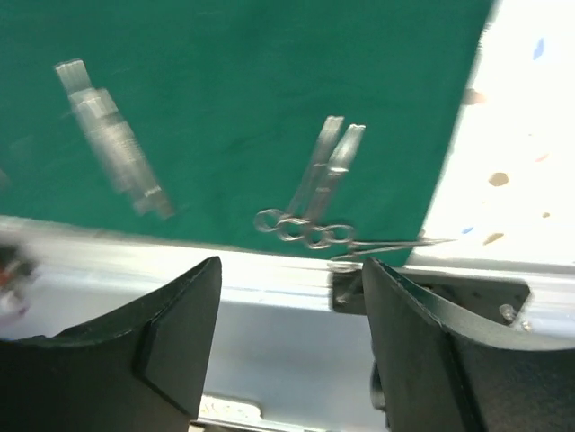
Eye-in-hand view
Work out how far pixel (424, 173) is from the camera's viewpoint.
11.2 in
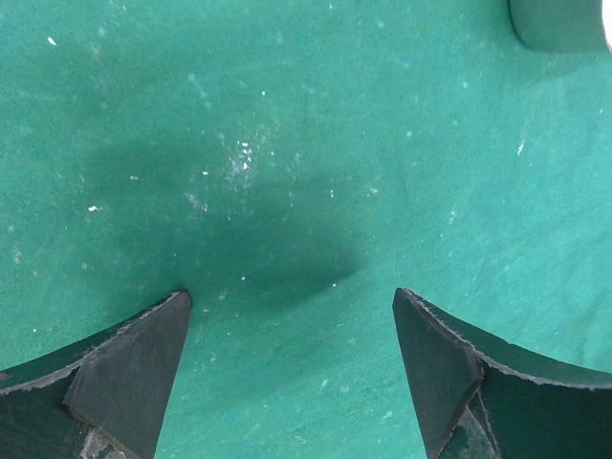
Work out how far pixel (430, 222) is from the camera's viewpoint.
6.8 in
